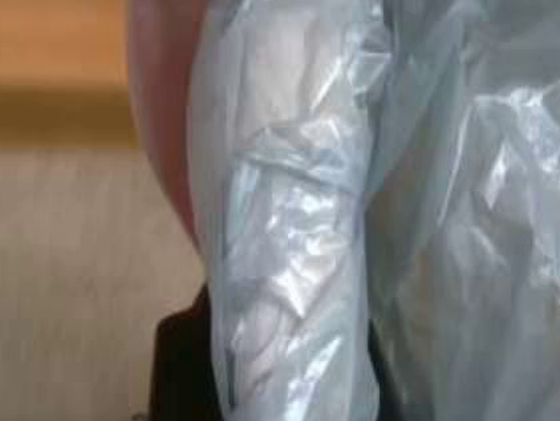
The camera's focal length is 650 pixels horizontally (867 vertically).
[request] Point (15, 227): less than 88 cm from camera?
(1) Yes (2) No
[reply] (1)
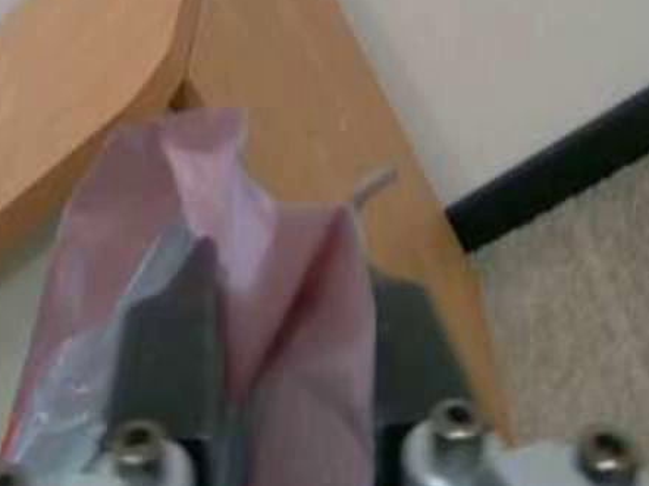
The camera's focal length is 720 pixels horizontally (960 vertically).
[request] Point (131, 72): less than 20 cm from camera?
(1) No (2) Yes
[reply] (1)
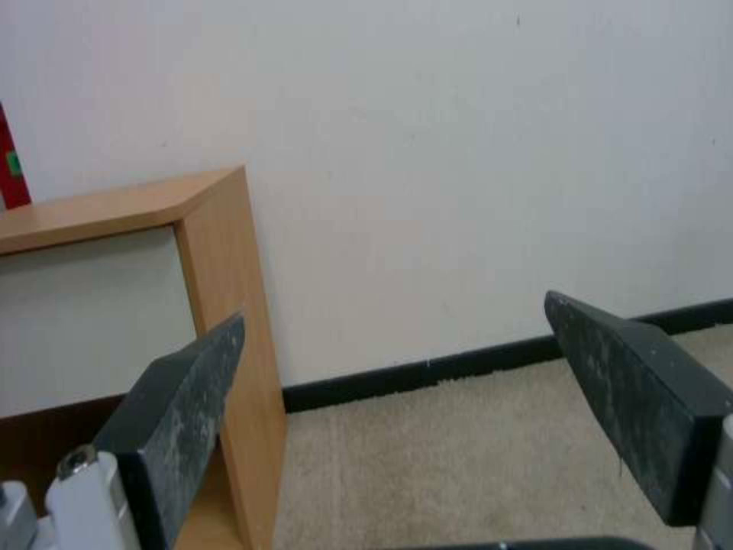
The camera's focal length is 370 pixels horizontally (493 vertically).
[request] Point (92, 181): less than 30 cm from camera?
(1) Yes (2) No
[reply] (2)
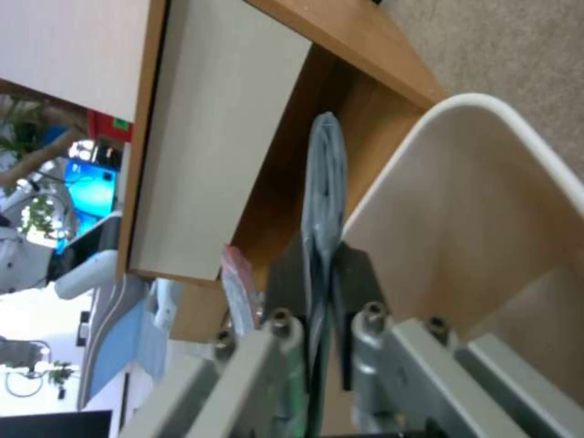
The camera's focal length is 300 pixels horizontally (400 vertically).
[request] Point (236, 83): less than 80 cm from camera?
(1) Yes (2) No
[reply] (1)
